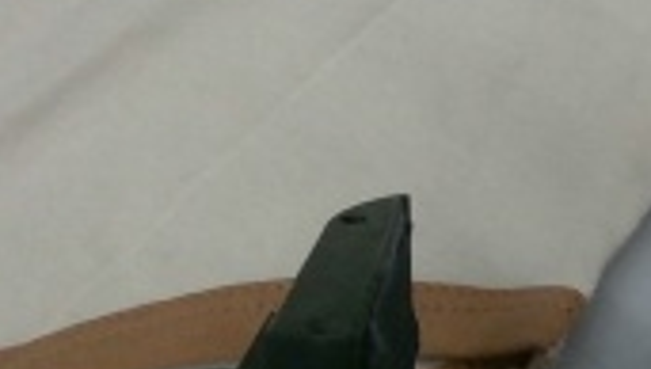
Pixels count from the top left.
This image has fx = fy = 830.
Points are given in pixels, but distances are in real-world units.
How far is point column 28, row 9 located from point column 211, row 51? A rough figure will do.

Estimated: 4 centimetres.

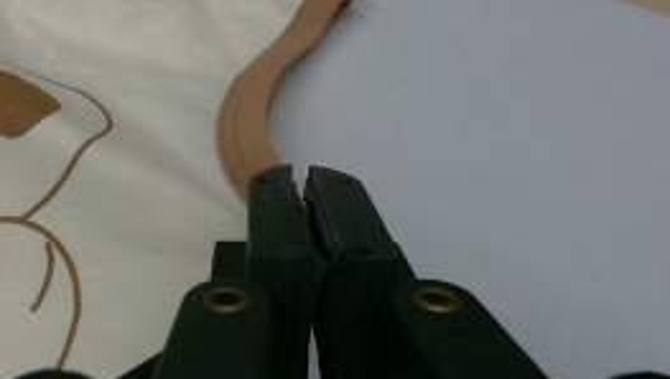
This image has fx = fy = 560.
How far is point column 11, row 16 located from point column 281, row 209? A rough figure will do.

Estimated: 16 centimetres.

